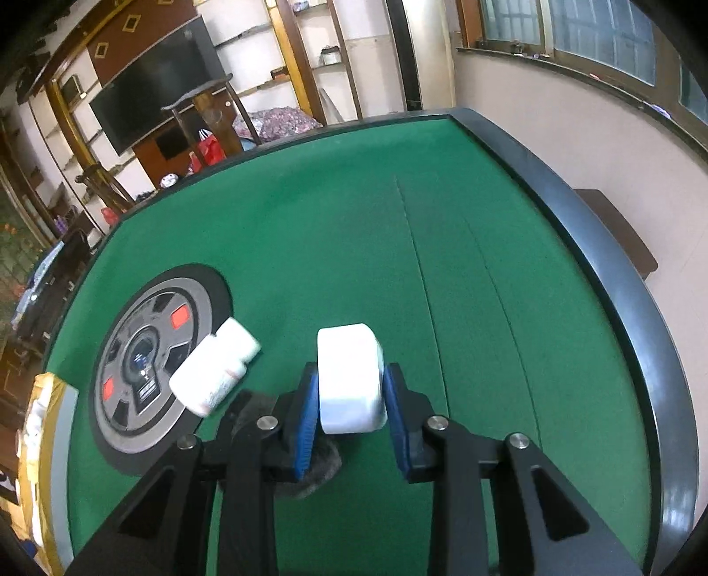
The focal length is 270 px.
please estimate depth for the white rounded block near (x=350, y=377)
A rough figure will do.
approximately 104 millimeters
Work out how far the white bottle near (x=213, y=371) is from the white rounded block near (x=350, y=377). A rough figure will do.
approximately 91 millimeters
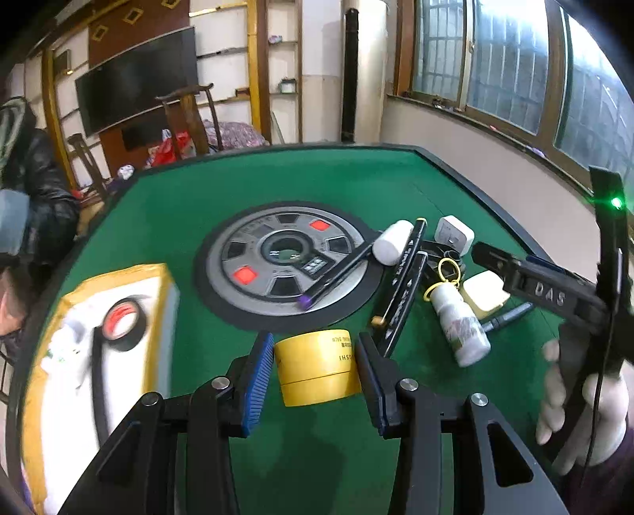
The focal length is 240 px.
please estimate depth for the squat yellow round tin near (x=317, y=367)
A rough figure will do.
approximately 99 millimeters
Work out how far pixel (x=411, y=446) is from pixel (x=139, y=162). A rough figure will do.
approximately 2665 millimeters
